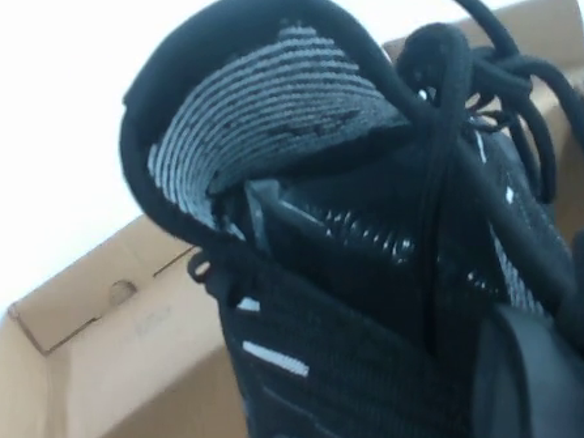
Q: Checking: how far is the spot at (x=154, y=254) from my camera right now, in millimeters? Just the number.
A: 554
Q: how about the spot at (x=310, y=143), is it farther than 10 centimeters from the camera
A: Yes.
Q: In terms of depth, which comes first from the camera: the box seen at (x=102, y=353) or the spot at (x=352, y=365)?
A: spot at (x=352, y=365)
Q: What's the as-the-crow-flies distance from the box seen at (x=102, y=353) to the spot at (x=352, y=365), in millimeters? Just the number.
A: 313
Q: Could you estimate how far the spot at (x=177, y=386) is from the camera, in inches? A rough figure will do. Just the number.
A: 14
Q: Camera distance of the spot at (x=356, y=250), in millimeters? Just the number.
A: 155
